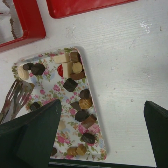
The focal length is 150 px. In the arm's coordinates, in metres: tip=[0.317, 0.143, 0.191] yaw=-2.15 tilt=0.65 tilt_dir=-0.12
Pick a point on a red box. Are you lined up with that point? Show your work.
Red box: at (31, 21)
Spot straight below the gripper: (132, 68)
Offset right in the image ≈ -0.209 m
Offset up in the image ≈ 0.095 m
Image right, in the arm's axes = (cos(yaw), sin(yaw)) = (cos(-2.15), sin(-2.15)) = (-0.547, -0.837)
Image up, in the arm's axes = (-sin(yaw), cos(yaw)) = (0.837, -0.547)
Move = offset right × image right + offset up × image up = -0.209 × (-0.547, -0.837) + 0.095 × (0.837, -0.547) = (0.194, 0.123) m
Goal = tip + move = (0.317, 0.143) + (0.194, 0.123) = (0.511, 0.266) m
Distance to move = √(0.194² + 0.123²) = 0.230 m
Lined up (within 0.02 m)? 0.230 ≥ 0.02, so no
